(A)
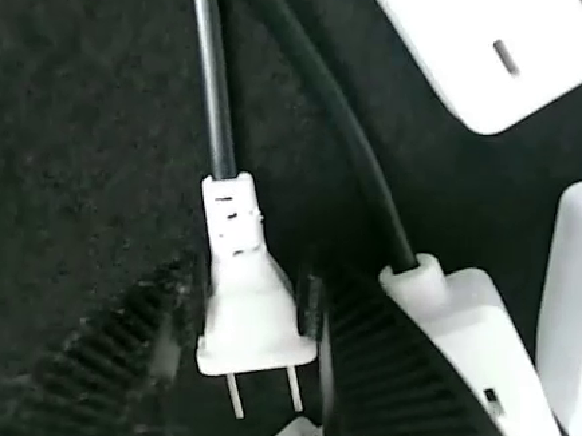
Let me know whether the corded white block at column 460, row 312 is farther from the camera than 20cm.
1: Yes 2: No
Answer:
2: No
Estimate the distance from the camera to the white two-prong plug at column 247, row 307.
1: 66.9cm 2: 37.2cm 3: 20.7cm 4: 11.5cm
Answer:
4: 11.5cm
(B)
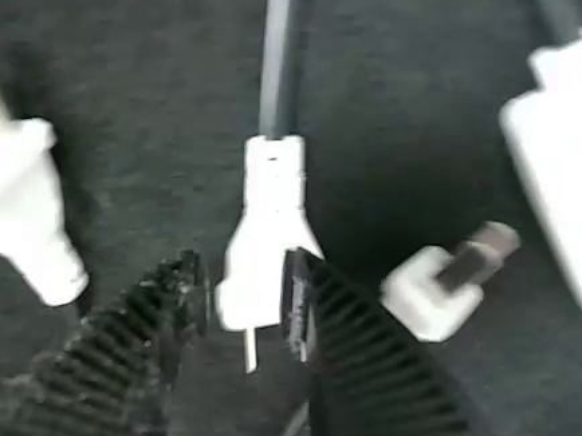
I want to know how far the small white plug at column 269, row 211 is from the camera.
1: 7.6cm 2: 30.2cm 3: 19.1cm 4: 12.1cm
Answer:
4: 12.1cm
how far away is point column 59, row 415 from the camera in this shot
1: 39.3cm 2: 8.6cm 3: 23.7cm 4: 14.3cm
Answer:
2: 8.6cm
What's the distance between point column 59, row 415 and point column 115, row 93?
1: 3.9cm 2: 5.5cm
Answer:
2: 5.5cm
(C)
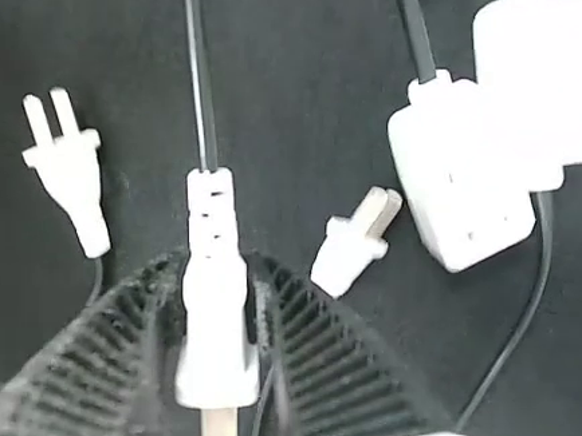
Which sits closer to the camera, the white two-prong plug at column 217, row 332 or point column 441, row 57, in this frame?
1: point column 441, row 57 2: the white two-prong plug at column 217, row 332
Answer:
2: the white two-prong plug at column 217, row 332
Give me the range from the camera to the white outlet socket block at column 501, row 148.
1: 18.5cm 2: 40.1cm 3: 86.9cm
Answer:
1: 18.5cm
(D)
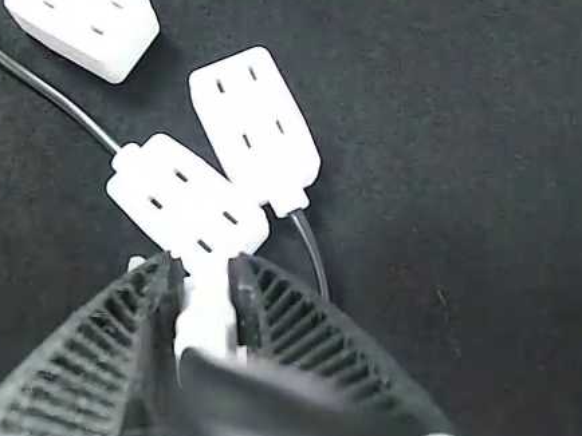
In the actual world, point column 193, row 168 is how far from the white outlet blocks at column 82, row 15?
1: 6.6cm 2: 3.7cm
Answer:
1: 6.6cm
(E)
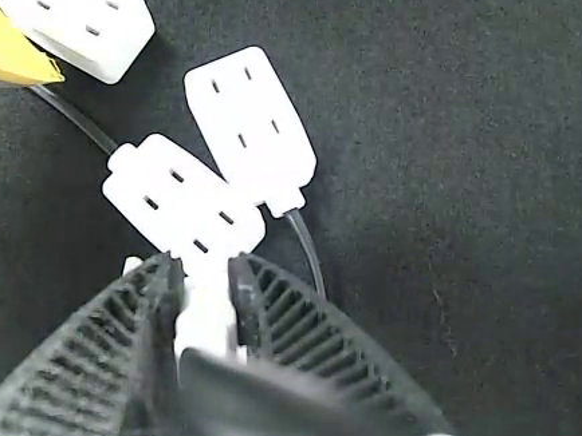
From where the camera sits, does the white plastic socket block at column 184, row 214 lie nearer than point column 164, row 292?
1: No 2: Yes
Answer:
1: No
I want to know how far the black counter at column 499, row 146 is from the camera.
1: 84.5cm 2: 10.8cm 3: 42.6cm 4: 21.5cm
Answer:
4: 21.5cm
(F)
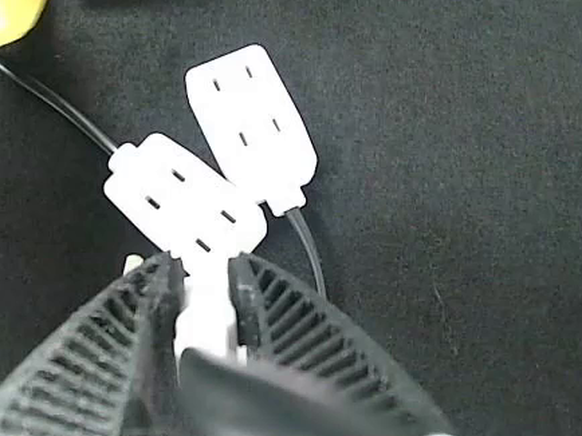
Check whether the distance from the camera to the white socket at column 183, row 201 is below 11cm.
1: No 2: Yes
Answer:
1: No
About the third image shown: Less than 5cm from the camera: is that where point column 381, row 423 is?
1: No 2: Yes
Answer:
1: No
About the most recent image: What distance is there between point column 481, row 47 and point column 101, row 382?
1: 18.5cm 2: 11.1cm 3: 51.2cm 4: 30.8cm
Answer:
1: 18.5cm
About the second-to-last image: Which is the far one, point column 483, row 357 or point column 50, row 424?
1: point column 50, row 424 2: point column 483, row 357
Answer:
2: point column 483, row 357
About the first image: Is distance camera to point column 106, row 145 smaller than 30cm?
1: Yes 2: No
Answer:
1: Yes
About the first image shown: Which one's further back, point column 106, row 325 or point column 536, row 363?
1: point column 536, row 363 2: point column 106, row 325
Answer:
1: point column 536, row 363
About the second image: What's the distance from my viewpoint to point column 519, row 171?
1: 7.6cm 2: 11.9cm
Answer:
2: 11.9cm
